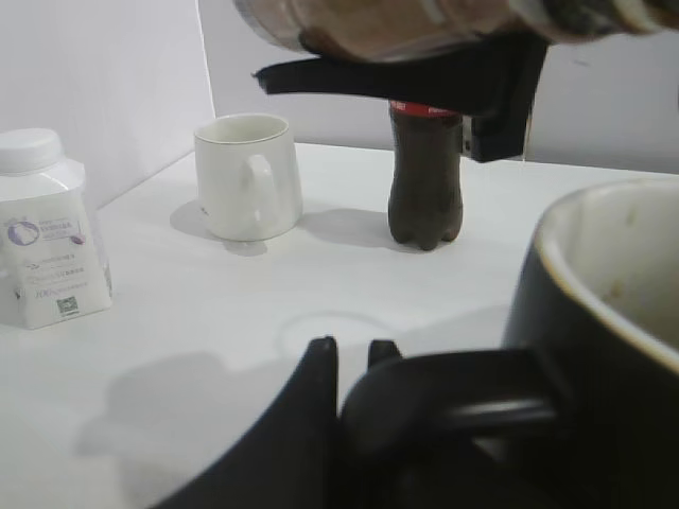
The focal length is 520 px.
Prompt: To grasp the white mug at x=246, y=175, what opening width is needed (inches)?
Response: Probably around 3.3 inches.

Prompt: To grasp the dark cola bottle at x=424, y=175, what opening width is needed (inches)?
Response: Probably around 2.1 inches.

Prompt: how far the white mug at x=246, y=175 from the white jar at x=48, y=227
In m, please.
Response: About 0.144 meters apart.

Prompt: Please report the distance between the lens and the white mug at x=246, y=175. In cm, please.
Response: Roughly 41.2 centimeters from the viewpoint.

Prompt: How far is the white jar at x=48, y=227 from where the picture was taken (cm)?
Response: The white jar at x=48, y=227 sits about 32.6 centimeters away.

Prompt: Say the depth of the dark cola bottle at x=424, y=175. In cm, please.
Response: 39.6 centimeters.

